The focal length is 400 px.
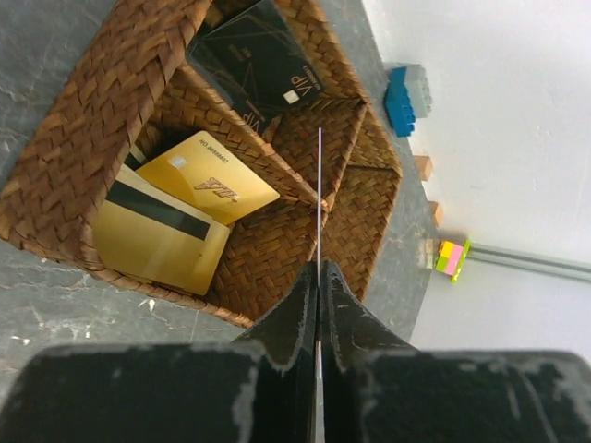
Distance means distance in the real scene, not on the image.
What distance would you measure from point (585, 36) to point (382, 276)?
38.0 centimetres

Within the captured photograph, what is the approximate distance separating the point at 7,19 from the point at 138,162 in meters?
0.087

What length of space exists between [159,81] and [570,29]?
1.384ft

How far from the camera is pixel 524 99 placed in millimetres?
474

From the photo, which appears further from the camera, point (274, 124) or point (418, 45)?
point (418, 45)

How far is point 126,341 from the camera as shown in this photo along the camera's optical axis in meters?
0.262

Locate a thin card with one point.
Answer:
(319, 198)

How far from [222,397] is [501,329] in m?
0.827

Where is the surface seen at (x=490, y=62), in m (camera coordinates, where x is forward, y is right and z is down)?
(0.453, 0.231, -0.188)

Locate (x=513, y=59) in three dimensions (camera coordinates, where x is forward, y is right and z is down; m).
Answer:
(0.437, 0.251, -0.186)

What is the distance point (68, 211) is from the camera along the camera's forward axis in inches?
6.25

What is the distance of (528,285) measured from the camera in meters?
0.748

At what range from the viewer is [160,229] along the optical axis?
0.850 feet

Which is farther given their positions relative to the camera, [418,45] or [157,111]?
[418,45]

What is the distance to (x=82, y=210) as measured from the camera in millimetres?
153

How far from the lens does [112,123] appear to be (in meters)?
0.168

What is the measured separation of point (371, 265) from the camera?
36.5cm

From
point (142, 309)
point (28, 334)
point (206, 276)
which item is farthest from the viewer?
point (206, 276)
